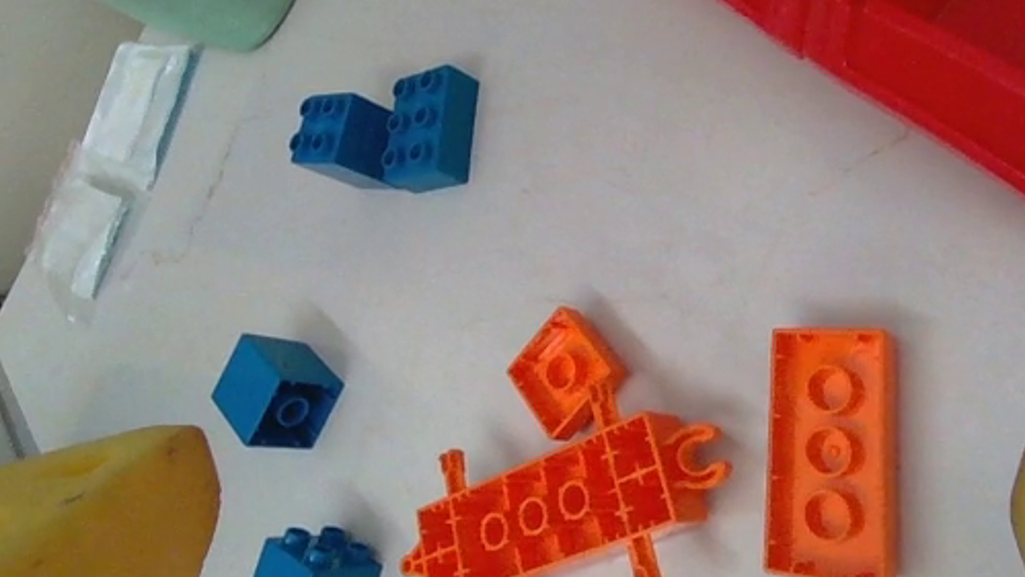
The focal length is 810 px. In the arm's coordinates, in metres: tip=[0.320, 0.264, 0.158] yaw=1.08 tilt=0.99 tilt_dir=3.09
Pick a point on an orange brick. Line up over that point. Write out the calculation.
Orange brick: at (828, 530)
Where the gripper would land: (924, 492)
Error right in the picture ≈ -0.025 m
Error up in the picture ≈ -0.009 m
Picture right, in the arm's axes = (cos(yaw), sin(yaw)) = (cos(1.08), sin(1.08)) = (0.471, 0.882)
Picture up, in the arm's axes = (-sin(yaw), cos(yaw)) = (-0.882, 0.471)
Move = error right · picture right + error up · picture up = -0.025 · (0.471, 0.882) + (-0.009) · (-0.882, 0.471) = (-0.004, -0.026) m
New position = tip + move = (0.320, 0.264) + (-0.004, -0.026) = (0.316, 0.238) m
Length of the move = √((-0.004)² + (-0.026)²) = 0.026 m
Already lined up (within 0.02 m)? 0.026 ≥ 0.02, so no
